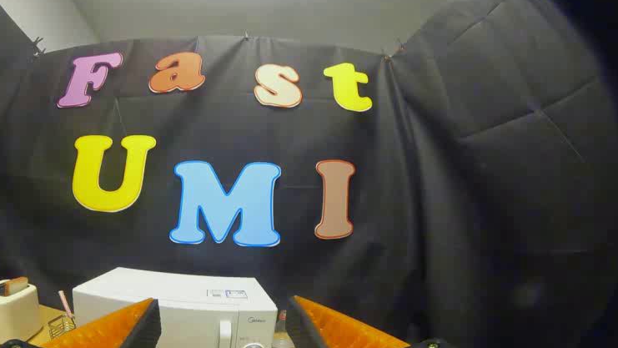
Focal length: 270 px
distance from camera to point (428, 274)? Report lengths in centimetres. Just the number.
81.2
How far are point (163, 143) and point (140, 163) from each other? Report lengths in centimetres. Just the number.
10.8
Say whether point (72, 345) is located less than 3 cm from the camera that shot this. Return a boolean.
False
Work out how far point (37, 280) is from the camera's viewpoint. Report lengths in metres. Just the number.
0.513
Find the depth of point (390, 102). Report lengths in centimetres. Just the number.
106.8
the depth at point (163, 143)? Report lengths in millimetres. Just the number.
816
